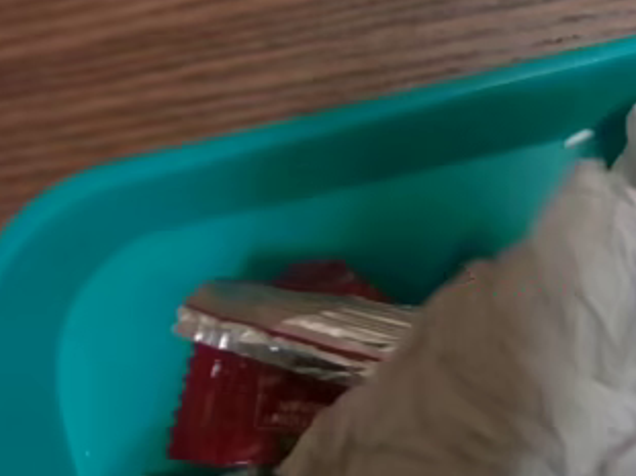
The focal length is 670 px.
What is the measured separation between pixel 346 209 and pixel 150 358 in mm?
56

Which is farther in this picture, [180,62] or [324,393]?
[180,62]

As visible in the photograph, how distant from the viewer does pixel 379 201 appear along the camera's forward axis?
14.6 cm

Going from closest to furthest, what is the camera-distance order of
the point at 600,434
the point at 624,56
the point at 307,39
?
the point at 600,434 < the point at 624,56 < the point at 307,39

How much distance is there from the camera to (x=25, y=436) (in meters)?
0.155

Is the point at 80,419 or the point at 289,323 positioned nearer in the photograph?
the point at 289,323

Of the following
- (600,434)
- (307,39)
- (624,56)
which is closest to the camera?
(600,434)

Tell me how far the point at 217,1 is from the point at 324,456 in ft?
0.342

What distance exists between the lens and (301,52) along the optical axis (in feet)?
0.501

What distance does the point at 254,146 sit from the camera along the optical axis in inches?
5.42

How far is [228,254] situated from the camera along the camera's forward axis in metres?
0.154

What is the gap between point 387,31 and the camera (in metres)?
0.148

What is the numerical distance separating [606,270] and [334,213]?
0.212 feet

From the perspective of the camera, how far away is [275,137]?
13.6cm

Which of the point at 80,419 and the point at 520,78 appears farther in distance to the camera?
the point at 80,419

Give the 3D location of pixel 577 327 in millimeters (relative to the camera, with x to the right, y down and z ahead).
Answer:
(40, 14, 98)

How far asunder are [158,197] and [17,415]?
57 mm

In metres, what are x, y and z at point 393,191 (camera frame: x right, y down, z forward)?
(0.017, -0.010, 0.145)

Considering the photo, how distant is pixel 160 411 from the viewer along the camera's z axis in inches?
6.21

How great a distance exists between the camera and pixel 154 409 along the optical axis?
158mm

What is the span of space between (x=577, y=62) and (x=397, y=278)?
5.8cm

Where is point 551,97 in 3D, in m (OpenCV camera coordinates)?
(0.046, -0.028, 0.127)

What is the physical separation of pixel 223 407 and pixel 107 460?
4.8 centimetres
